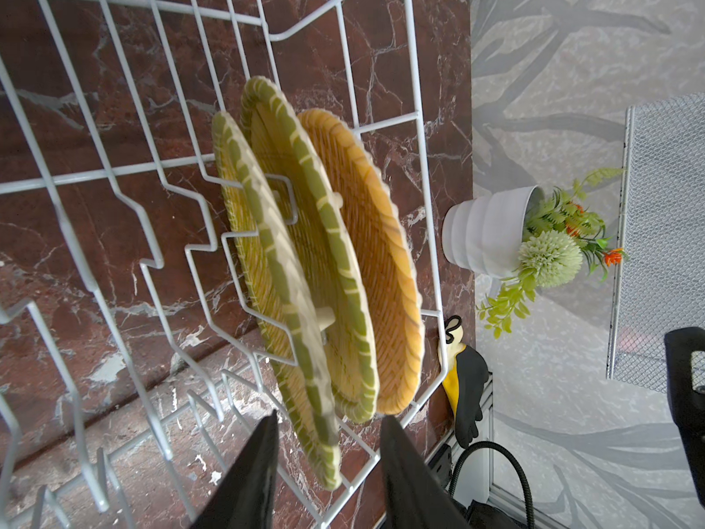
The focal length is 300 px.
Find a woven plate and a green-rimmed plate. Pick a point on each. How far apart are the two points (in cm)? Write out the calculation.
Woven plate: at (370, 212), depth: about 12.4 cm
Green-rimmed plate: at (338, 267), depth: about 9.7 cm
Difference in the image plane: about 2.6 cm
Depth difference = 12.4 - 9.7 = 2.7 cm
Total distance = sqrt(difference in the image plane^2 + depth difference^2) = sqrt(2.6^2 + 2.7^2) = 3.7 cm
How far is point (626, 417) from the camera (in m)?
0.514
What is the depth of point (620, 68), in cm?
43.3
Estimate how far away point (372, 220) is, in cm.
12.5
